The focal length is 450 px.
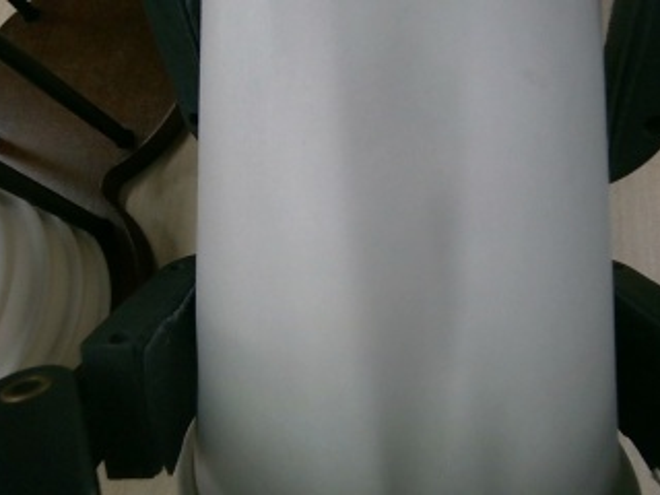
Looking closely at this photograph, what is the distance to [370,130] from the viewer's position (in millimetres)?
53

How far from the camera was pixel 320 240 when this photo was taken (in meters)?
0.056

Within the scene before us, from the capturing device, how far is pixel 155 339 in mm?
66

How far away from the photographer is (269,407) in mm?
61

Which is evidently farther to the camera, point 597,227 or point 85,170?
point 85,170

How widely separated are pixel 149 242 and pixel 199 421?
4.63 inches

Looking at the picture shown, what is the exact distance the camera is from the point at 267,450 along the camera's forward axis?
0.061 meters

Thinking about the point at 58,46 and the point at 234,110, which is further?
the point at 58,46

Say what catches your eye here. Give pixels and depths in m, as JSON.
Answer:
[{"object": "cup", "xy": [405, 248], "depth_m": 0.054}]

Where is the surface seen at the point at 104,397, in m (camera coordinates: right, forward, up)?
(-0.032, 0.064, -0.021)

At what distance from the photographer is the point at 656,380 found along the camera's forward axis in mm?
63

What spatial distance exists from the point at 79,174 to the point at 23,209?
0.046 metres

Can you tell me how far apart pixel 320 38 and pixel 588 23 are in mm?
36

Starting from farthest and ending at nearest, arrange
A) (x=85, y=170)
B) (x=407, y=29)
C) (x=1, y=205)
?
(x=85, y=170)
(x=1, y=205)
(x=407, y=29)

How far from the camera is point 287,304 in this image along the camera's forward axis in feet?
0.190

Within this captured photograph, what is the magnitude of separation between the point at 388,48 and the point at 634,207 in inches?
5.32

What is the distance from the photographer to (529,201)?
55 millimetres

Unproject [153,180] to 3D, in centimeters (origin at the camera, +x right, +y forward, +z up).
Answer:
(-7.2, 18.5, 2.7)
